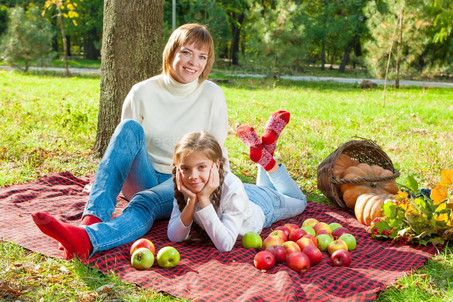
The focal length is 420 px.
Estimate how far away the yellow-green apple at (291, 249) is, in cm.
295.3
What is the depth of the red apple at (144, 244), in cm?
287.7
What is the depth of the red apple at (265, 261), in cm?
275.6
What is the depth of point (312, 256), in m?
2.879
